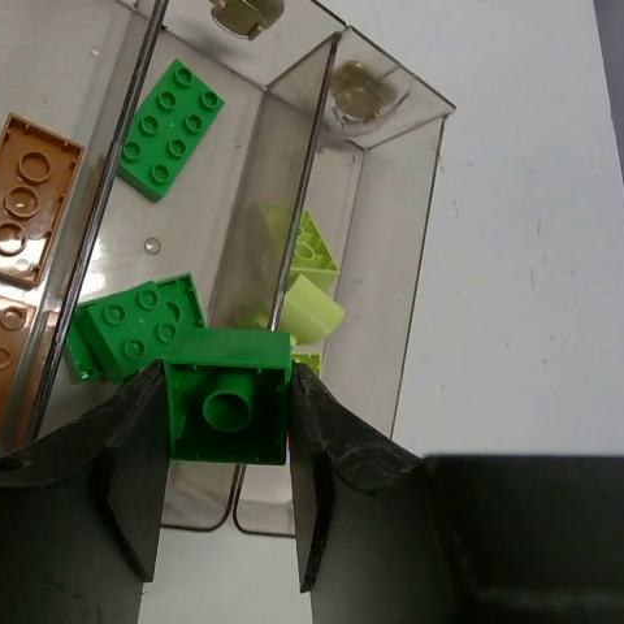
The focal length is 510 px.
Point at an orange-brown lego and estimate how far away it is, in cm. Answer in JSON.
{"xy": [22, 195], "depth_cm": 21.2}
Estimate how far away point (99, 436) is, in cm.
8.9
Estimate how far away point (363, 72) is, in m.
0.257
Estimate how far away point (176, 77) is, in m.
0.242
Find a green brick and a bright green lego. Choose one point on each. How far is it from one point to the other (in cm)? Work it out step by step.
Green brick: at (130, 328), depth ≈ 20.6 cm
Bright green lego: at (178, 111), depth ≈ 24.5 cm
Difference in the image plane ≈ 10.5 cm
Depth difference = 24.5 - 20.6 = 3.9 cm
Distance = √(difference in the image plane² + depth difference²) = √(10.5² + 3.9²) = 11.2 cm
